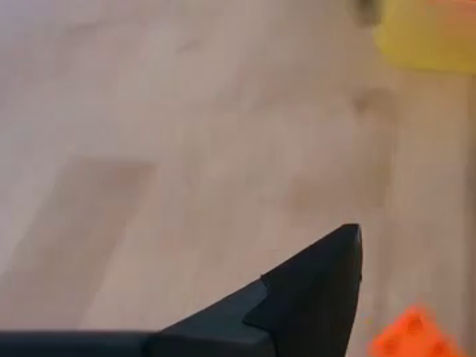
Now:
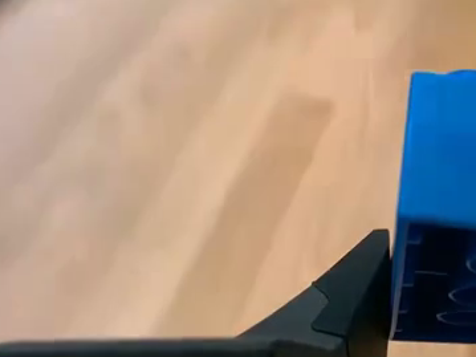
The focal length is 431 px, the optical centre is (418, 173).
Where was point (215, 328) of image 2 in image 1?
out of view
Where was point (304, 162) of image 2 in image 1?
[104, 263]
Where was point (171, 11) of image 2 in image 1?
out of view
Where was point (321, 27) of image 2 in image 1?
[133, 53]
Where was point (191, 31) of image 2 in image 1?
out of view
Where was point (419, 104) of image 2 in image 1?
moved
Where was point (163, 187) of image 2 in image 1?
out of view
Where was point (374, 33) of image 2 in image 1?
[210, 57]
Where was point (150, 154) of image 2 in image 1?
out of view
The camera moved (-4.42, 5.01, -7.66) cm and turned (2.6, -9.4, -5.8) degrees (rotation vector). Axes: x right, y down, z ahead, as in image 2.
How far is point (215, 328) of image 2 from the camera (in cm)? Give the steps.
In image 1: out of view, so can't triangulate
Depth ≈ 25.5 cm
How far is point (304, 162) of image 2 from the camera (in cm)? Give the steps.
In image 1: (104, 263)
Lens distortion: too large to triangulate
Depth ≈ 31.7 cm
